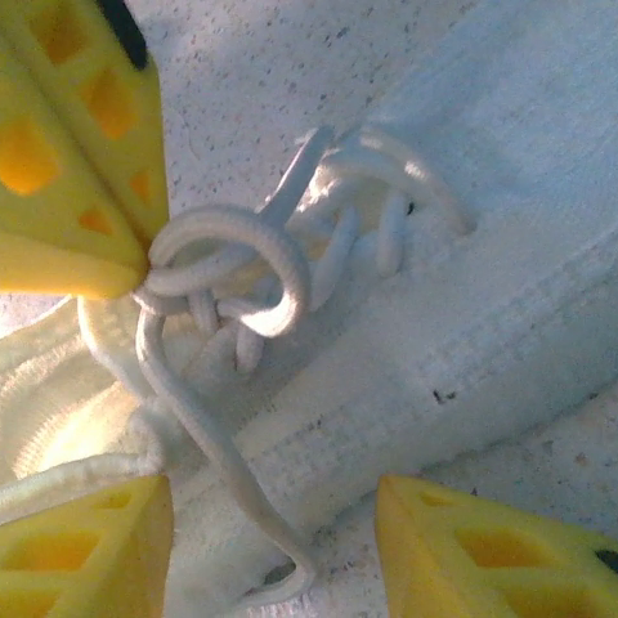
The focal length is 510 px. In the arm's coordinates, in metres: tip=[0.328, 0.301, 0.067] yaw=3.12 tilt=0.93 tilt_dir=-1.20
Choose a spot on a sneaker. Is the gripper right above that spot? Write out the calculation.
Sneaker: pixel (471, 260)
Where the gripper would land: (333, 503)
Offset right in the image ≈ 0.040 m
Offset up in the image ≈ 0.050 m
Image right, in the arm's axes = (cos(yaw), sin(yaw)) = (cos(3.12), sin(3.12)) = (-1.000, 0.022)
Image up, in the arm's axes = (-sin(yaw), cos(yaw)) = (-0.022, -1.000)
Move = offset right × image right + offset up × image up = 0.040 × (-1.000, 0.022) + 0.050 × (-0.022, -1.000) = (-0.041, -0.049) m
Goal = tip + move = (0.328, 0.301) + (-0.041, -0.049) = (0.287, 0.252) m
Distance to move = √((-0.041)² + (-0.049)²) = 0.064 m
Lined up (within 0.02 m)? 0.064 ≥ 0.02, so no
